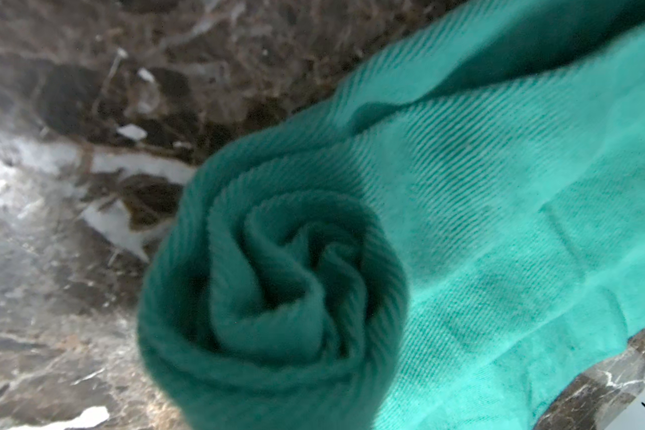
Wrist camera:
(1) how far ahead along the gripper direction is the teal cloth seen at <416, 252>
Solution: 1.7 cm ahead.
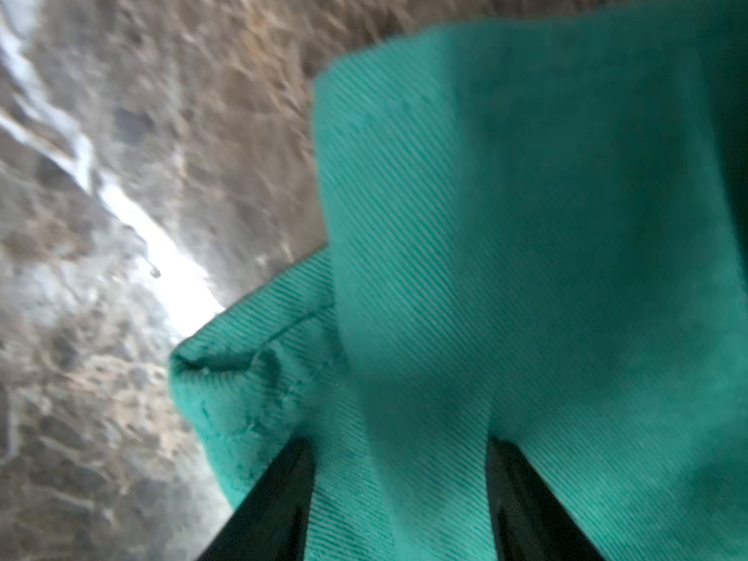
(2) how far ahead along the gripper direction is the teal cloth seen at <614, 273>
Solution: 1.8 cm ahead.
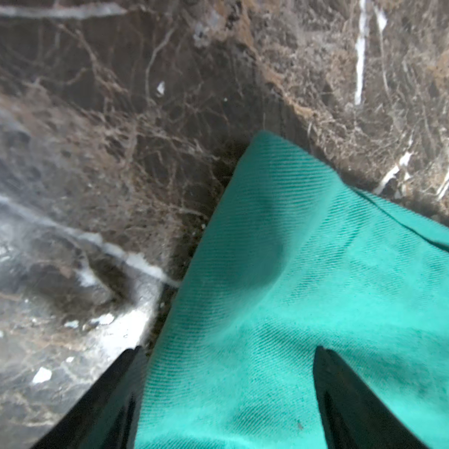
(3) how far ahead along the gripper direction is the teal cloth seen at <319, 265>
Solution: 5.1 cm ahead.
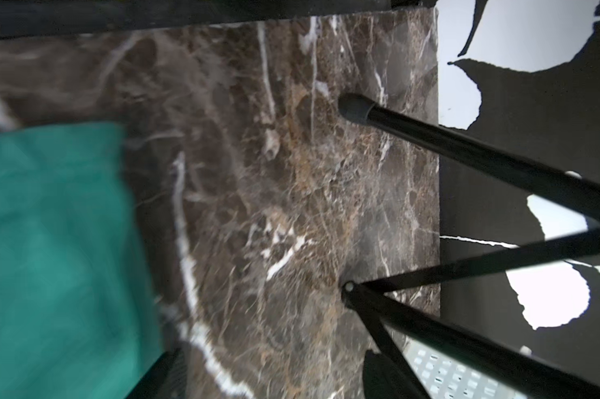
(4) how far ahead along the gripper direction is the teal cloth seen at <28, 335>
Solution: 0.6 cm ahead.
